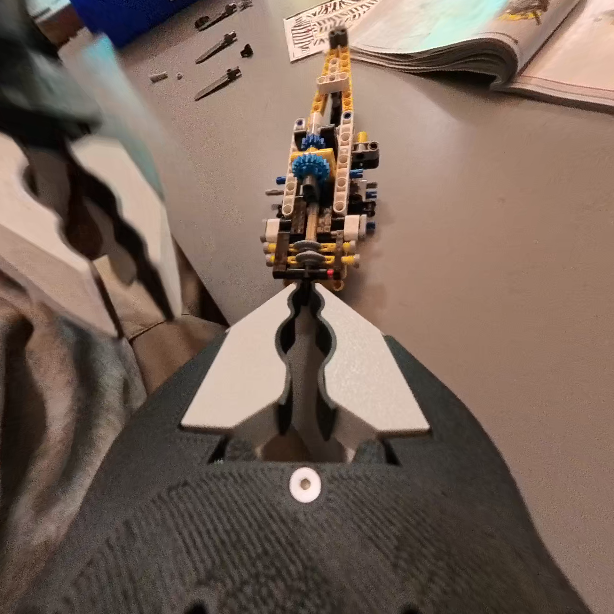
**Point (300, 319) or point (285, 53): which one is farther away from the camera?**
Point (285, 53)

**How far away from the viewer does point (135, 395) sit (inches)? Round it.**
7 in

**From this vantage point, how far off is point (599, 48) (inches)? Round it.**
8 in

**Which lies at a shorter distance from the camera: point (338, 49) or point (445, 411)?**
Point (445, 411)

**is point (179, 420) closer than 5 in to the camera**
Yes

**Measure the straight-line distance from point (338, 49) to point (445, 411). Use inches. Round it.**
10 in

